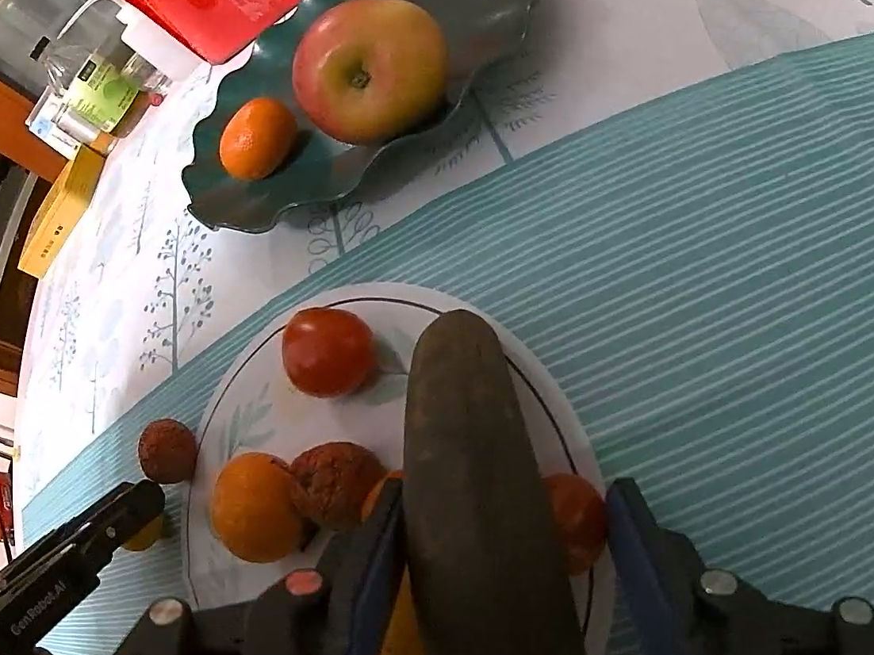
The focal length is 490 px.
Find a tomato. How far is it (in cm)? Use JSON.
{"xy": [327, 350], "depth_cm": 15.4}
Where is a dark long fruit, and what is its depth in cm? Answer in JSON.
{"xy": [488, 554], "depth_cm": 9.1}
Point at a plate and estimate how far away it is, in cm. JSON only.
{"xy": [382, 319], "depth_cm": 17.9}
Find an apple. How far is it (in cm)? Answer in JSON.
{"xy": [369, 67], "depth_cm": 15.5}
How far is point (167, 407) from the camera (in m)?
0.22
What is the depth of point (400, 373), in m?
0.17
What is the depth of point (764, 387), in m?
0.13
